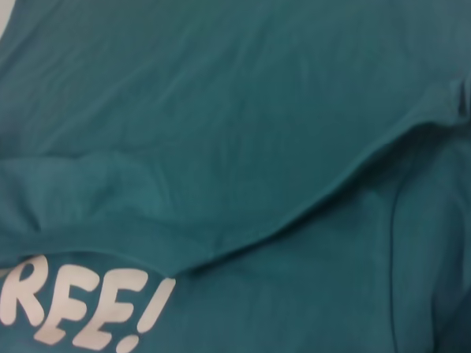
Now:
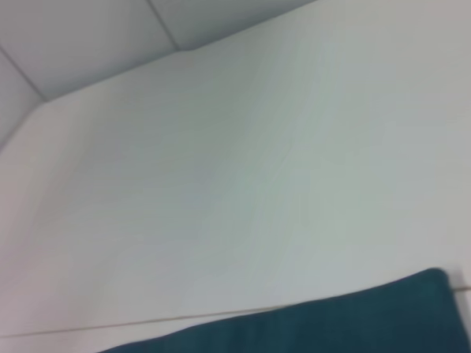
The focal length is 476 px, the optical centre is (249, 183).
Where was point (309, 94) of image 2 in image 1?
out of view
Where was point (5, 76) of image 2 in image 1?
out of view
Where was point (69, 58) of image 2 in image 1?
out of view
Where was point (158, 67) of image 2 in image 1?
out of view
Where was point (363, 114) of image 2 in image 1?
out of view
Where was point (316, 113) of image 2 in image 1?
out of view
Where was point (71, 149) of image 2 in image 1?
out of view
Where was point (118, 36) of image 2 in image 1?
out of view
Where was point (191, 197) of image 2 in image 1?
out of view
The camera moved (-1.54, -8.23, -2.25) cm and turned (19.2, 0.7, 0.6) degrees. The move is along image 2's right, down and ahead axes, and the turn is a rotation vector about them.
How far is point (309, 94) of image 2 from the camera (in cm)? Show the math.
Match in image 1: out of view, so can't triangulate
Estimated depth ≈ 60.0 cm
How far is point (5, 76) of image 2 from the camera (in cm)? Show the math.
Match in image 1: out of view, so can't triangulate
Estimated depth ≈ 98.1 cm
